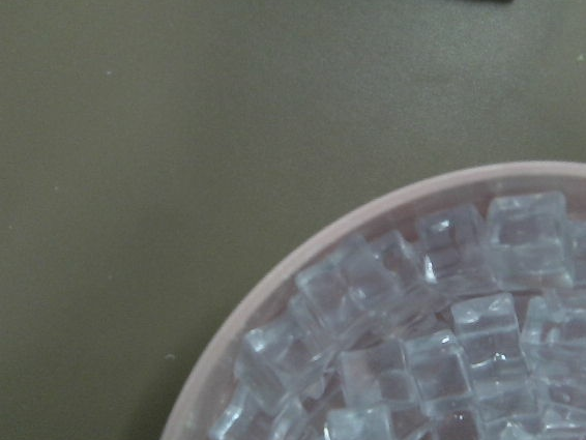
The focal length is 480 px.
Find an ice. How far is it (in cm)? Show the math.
Pixel: (530, 244)
Edges: (488, 244), (570, 238)
Apparent size = √((570 - 488)² + (244 - 238)²) = 82 px
True size ≈ 2.4 cm
Distance = focal length · true size / apparent size = 480 · 2.4 / 82 = 14.0 cm
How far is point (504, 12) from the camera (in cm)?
21.7
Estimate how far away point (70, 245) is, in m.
0.20
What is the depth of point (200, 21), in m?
0.20
